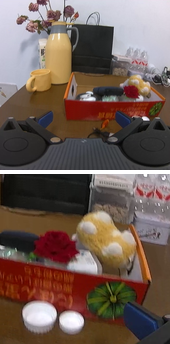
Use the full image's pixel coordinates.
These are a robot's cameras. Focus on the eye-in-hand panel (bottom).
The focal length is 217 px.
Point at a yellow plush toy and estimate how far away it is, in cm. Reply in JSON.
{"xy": [104, 236], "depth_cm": 32.0}
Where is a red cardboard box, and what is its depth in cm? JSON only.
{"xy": [35, 279], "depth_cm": 25.6}
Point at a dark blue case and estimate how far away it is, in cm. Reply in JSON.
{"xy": [17, 239], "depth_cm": 31.0}
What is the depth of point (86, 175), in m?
0.552
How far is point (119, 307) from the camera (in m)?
0.247
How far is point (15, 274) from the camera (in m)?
0.261
